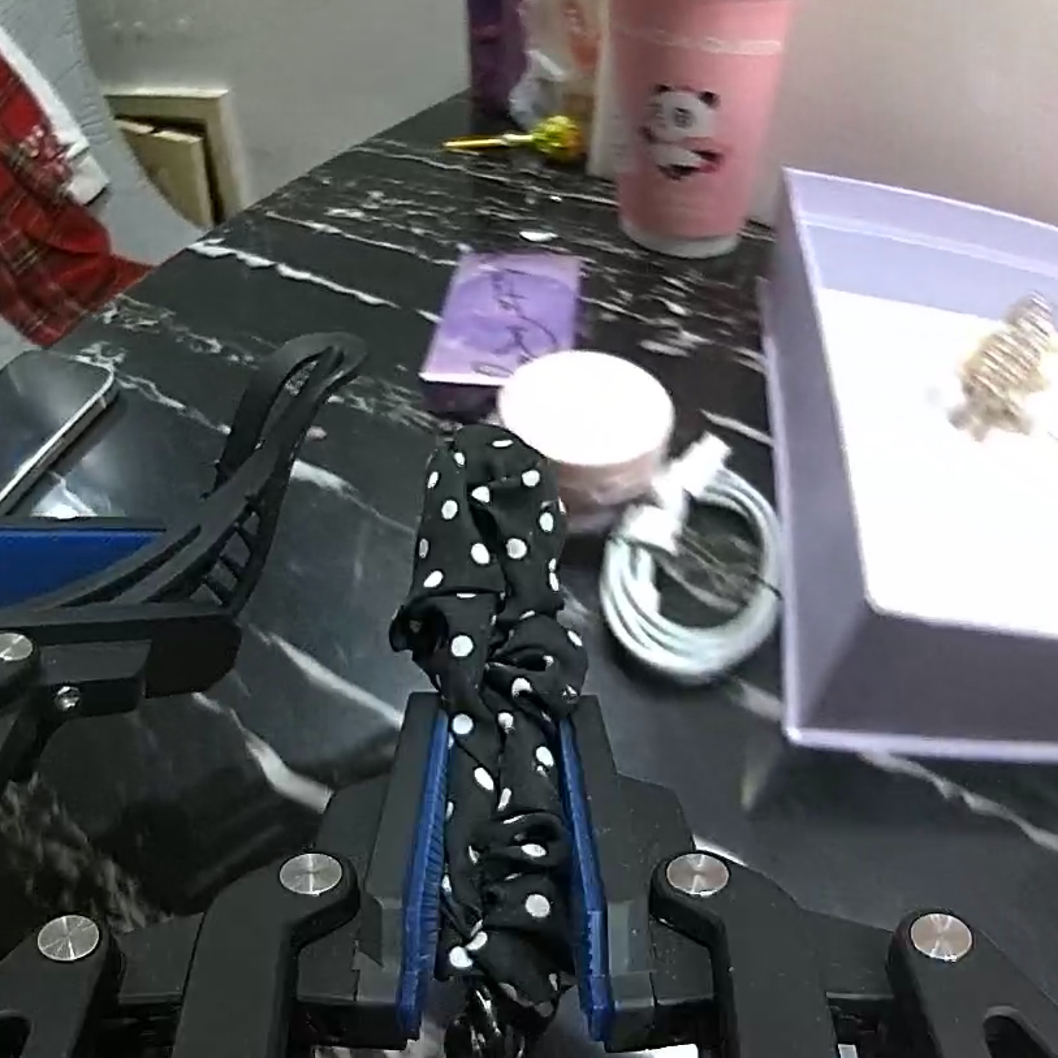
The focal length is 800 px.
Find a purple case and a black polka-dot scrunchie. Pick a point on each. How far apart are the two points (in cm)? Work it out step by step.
Purple case: at (508, 311), depth: about 29.6 cm
Black polka-dot scrunchie: at (479, 623), depth: about 11.5 cm
Offset across the image: about 9.0 cm
Depth offset = 29.6 - 11.5 = 18.1 cm
Straight-line distance = sqrt(offset across the image^2 + depth offset^2) = sqrt(9.0^2 + 18.1^2) = 20.2 cm
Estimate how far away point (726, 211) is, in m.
0.336
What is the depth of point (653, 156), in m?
0.320
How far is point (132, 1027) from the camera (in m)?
0.061
